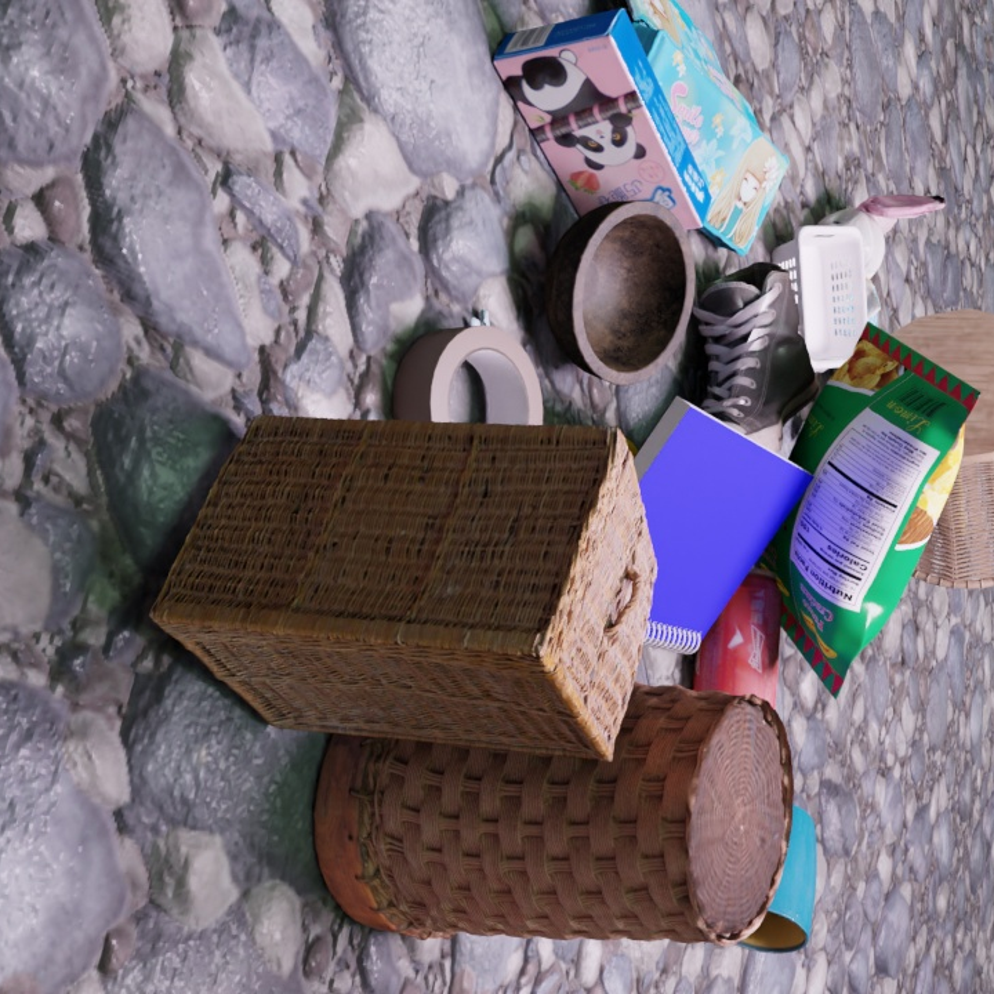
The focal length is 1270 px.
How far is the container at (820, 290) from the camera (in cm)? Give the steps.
Edge pixels: (804, 226), (851, 356)
True span ~ 12.9 cm
Span in pixels = sqrt((851 - 804)**2 + (356 - 226)**2) = 138 px
Distance from the camera = focal length * true span / span in pixels = 1270 * 12.9 / 138 = 118.7 cm
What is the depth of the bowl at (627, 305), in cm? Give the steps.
Edge pixels: (618, 202), (618, 386)
True span ~ 12.3 cm
Span in pixels = 386 - 202 = 184 px
Distance from the camera = focal length * true span / span in pixels = 1270 * 12.3 / 184 = 84.9 cm
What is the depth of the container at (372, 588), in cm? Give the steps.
Edge pixels: (167, 569), (650, 617)
True span ~ 22.1 cm
Span in pixels = sqrt((650 - 167)**2 + (617 - 569)**2) = 485 px
Distance from the camera = focal length * true span / span in pixels = 1270 * 22.1 / 485 = 57.9 cm
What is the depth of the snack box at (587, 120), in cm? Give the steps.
Edge pixels: (590, 15), (689, 230)
True span ~ 15.6 cm
Span in pixels = sqrt((689 - 590)**2 + (230 - 15)**2) = 237 px
Distance from the camera = focal length * true span / span in pixels = 1270 * 15.6 / 237 = 83.6 cm
